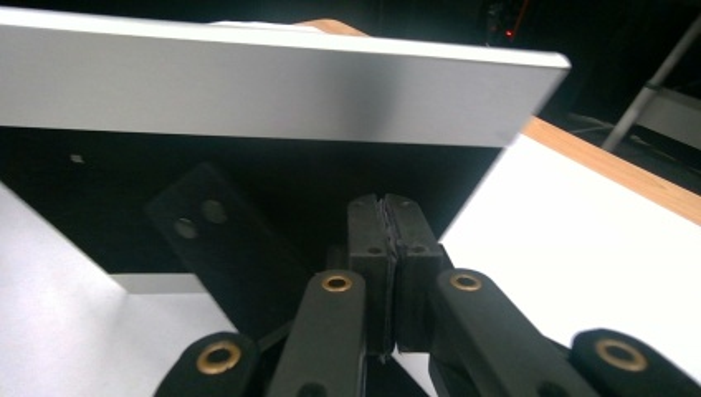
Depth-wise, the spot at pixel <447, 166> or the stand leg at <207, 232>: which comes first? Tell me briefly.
The stand leg at <207, 232> is nearer.
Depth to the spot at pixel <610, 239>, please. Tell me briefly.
Around 27.1 centimetres.
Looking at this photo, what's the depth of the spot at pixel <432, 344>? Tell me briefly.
Its depth is about 7.8 centimetres.
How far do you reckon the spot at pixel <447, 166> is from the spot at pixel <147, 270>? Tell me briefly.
Roughly 14.9 centimetres.
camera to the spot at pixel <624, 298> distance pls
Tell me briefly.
The spot at pixel <624, 298> sits about 23.2 centimetres away.
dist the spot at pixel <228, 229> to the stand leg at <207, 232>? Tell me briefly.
I'd say 0.8 centimetres.
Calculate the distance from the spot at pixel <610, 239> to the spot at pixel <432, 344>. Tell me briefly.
Looks like 26.4 centimetres.
